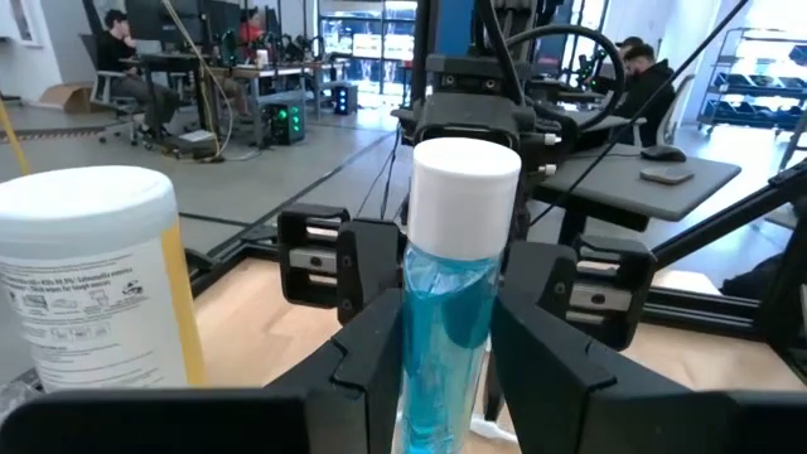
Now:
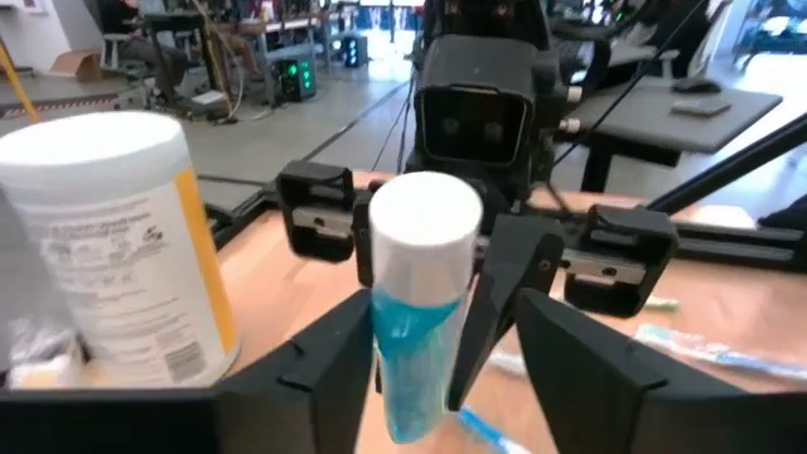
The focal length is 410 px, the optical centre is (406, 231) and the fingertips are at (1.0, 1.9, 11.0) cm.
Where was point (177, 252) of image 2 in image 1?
[155, 306]
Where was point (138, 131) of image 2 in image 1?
[129, 187]
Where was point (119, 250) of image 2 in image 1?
[96, 304]
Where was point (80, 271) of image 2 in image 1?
[52, 324]
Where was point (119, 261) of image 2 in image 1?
[95, 315]
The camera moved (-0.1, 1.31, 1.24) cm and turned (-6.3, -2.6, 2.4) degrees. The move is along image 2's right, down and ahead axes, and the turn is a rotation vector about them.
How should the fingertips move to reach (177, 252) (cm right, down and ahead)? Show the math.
Same point in image 1: (155, 306)
Lens distortion: small, but the point shifts too little to triangulate reliably
Depth by eye ≈ 28.4 cm
Right of the camera ≈ -16.1 cm
Down from the camera ≈ 1.5 cm
From the fingertips = (right, down, depth) − fingertips = (-16.1, 1.5, 28.4) − (1.0, 1.9, 11.0) = (-17.1, -0.4, 17.4) cm
Between the fingers? no
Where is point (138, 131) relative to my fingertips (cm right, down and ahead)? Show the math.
Same point in image 1: (129, 187)
Lens distortion: small
Without the rotation = (129, 187) rotated by (6.3, 2.6, -2.4) degrees = (149, 154)
Disparity in y = 154 − 131 = 23 px
Pixels from centre = 154 − 231 = -77 px
Depth = (focal length × move down − pixels from centre × move ahead) / disparity = (410 × 1.31 − (-77) × 1.24) / 23 = (537.1 − (-95.48)) / 23 = 632.58 / 23 = 27.5 cm
Right of the camera ≈ -18.3 cm
Down from the camera ≈ -6.7 cm
From the fingertips = (right, down, depth) − fingertips = (-18.3, -6.7, 27.5) − (1.0, 1.9, 11.0) = (-19.3, -8.6, 16.5) cm
Between the fingers? no
